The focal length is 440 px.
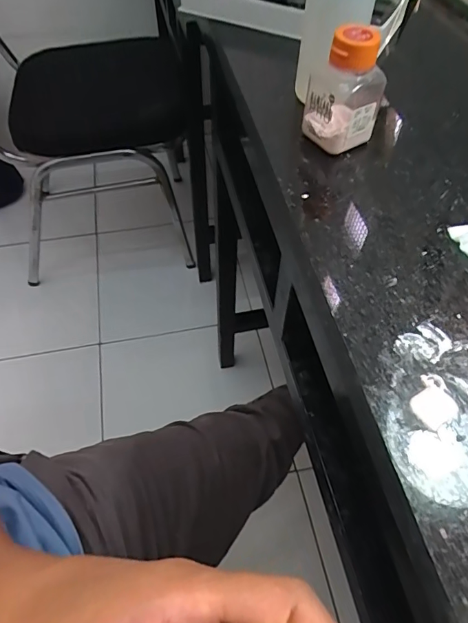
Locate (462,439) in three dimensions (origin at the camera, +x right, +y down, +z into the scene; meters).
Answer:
(0.104, 0.058, 0.198)

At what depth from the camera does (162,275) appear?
4.149ft

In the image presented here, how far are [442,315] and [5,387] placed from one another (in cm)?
109.3

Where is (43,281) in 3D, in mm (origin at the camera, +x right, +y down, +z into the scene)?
(-560, -88, 1275)

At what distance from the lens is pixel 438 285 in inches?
9.79

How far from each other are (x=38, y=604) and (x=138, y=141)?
900 mm

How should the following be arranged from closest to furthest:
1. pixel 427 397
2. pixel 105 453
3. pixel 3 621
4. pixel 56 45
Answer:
pixel 3 621
pixel 427 397
pixel 105 453
pixel 56 45

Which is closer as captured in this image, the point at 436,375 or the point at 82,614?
the point at 82,614

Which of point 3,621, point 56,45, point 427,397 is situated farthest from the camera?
point 56,45

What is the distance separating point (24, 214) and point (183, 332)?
65.0 centimetres

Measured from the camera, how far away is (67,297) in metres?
1.331

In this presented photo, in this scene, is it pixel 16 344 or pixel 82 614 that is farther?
pixel 16 344

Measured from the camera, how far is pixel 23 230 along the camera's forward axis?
1.312 m

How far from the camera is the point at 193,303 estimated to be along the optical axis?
1.282m

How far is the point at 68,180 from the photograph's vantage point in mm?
1036

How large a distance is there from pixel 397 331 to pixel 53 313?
4.289ft

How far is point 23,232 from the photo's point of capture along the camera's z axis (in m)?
1.308

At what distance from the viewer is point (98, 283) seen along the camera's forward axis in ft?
4.253

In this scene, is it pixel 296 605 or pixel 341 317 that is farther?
pixel 341 317

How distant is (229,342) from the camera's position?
0.973 meters

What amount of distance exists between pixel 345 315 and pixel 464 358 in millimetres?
62

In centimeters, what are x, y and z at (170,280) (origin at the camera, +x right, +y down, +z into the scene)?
(-18.5, -9.1, 126.1)

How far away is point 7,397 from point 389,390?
1.088 meters
